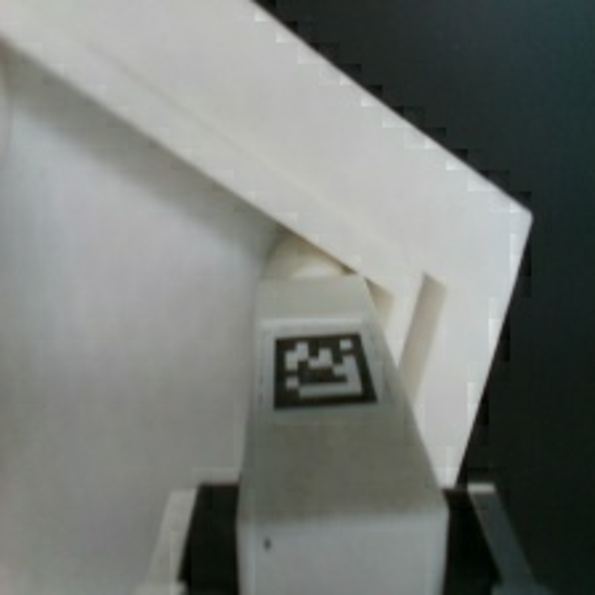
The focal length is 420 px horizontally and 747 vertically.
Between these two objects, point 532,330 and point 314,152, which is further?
point 532,330

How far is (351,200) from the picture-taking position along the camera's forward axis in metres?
0.123

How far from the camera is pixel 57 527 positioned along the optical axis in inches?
6.35

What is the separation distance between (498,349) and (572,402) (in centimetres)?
3.8

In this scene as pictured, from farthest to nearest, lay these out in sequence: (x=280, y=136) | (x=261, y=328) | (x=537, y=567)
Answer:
(x=537, y=567)
(x=280, y=136)
(x=261, y=328)

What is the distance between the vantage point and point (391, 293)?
0.425 ft

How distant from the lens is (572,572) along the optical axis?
193 millimetres

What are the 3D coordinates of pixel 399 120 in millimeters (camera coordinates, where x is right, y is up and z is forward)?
(28, 28, 120)

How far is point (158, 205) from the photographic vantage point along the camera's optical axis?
14.4cm

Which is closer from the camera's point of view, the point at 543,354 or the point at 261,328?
the point at 261,328

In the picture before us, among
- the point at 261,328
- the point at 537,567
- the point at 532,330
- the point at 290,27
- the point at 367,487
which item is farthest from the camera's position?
the point at 537,567

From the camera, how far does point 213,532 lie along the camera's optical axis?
7.5 centimetres

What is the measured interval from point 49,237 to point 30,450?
4.7 cm

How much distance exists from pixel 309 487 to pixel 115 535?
128mm

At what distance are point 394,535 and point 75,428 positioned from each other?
5.27 inches

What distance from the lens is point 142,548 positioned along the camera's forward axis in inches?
6.56

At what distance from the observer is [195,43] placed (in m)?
0.111

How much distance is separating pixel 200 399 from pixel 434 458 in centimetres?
8.5

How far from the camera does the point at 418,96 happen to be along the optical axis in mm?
147

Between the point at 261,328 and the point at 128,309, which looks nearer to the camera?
the point at 261,328

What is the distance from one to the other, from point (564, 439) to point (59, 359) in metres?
0.201

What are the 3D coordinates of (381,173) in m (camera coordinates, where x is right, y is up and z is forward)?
(0.023, 0.020, 0.122)

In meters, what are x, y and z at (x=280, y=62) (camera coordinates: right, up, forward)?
(-0.006, 0.035, 0.114)
